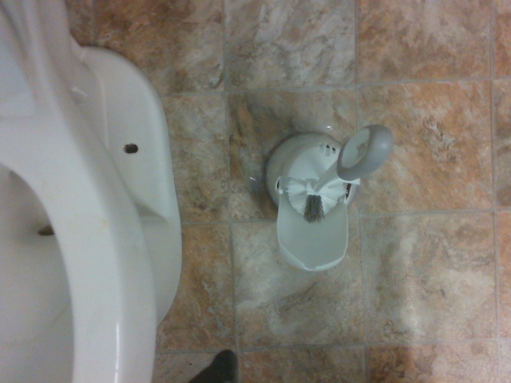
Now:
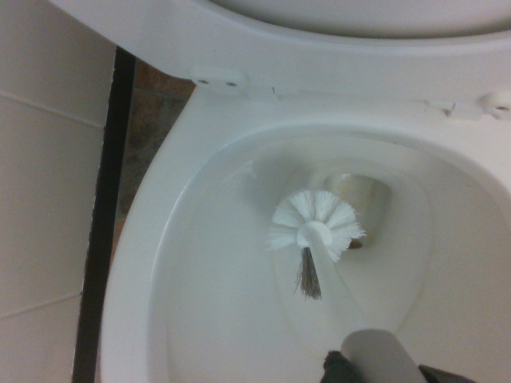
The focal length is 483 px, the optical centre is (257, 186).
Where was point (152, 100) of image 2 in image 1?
out of view
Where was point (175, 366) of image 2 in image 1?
out of view
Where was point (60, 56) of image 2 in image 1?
out of view
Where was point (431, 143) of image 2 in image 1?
out of view
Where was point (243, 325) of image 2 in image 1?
out of view
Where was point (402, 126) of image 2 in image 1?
out of view
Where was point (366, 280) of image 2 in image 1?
[50, 263]
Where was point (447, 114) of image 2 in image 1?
out of view
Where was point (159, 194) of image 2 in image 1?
out of view
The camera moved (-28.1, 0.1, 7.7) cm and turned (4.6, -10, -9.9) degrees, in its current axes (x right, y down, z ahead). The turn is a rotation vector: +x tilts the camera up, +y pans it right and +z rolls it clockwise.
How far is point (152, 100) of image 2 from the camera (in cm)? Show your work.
In image 1: out of view, so can't triangulate
Estimated depth ≈ 72.7 cm
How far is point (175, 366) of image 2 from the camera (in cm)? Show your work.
In image 1: out of view, so can't triangulate
Estimated depth ≈ 40.0 cm
